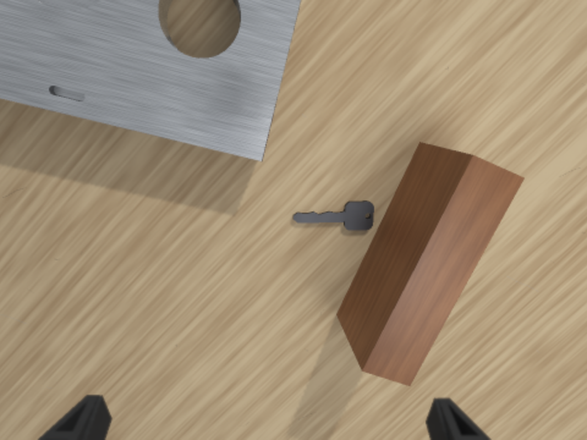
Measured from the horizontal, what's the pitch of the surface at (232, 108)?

0 degrees

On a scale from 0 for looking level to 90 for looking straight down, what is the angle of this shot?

73 degrees

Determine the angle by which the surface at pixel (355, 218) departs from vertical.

90 degrees

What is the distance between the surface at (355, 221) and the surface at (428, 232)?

6.2 centimeters

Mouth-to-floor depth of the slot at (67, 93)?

0.6 centimeters

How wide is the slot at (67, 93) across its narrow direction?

0.5 centimeters

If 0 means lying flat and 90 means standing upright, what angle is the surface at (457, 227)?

0 degrees

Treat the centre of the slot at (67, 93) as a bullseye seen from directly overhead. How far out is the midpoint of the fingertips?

12.4 centimeters

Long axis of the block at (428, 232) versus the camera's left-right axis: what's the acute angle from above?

67 degrees

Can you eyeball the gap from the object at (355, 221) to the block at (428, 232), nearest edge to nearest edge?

0.5 centimeters

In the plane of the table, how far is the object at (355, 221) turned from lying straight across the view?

1 degree

